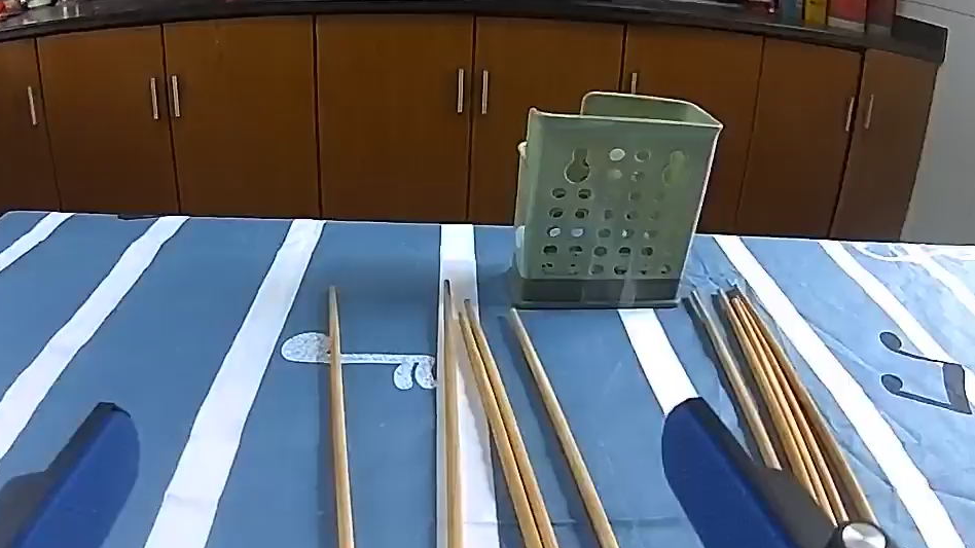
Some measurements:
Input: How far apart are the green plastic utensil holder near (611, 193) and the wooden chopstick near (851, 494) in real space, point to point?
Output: approximately 10.0 inches
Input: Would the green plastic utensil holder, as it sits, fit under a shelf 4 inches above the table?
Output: no
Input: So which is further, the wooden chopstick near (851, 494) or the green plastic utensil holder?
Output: the green plastic utensil holder
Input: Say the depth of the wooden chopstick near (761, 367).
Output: approximately 14.6 inches
